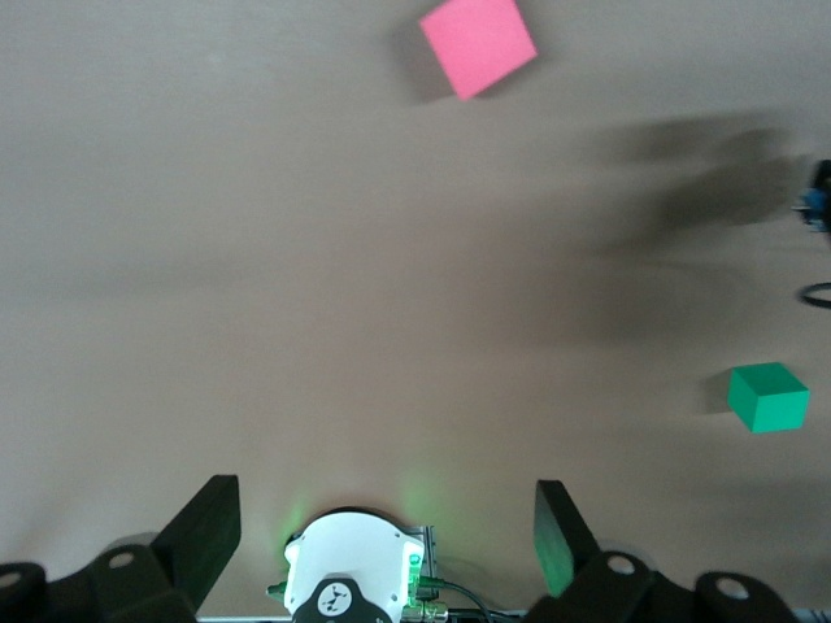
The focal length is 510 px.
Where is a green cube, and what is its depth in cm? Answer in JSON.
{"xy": [769, 396], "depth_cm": 49.5}
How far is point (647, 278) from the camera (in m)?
0.489
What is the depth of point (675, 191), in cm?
44.7
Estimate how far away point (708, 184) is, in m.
0.444
